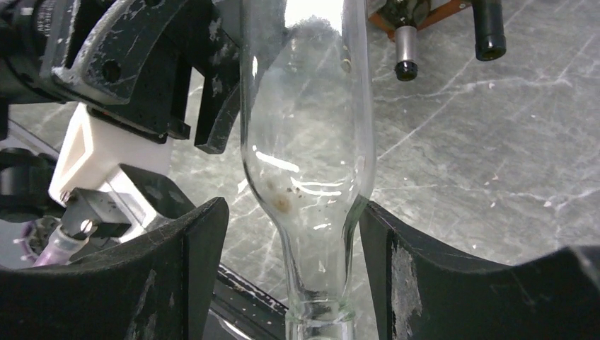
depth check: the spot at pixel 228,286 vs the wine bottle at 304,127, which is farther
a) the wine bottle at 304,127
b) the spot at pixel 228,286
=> b)
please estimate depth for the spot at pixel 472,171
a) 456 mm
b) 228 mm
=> a)
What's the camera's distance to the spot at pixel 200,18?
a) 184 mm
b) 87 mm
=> a)
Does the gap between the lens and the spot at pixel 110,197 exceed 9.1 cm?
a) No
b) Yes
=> b)
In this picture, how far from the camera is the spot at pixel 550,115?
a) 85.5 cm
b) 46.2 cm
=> b)
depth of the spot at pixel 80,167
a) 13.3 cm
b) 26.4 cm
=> a)
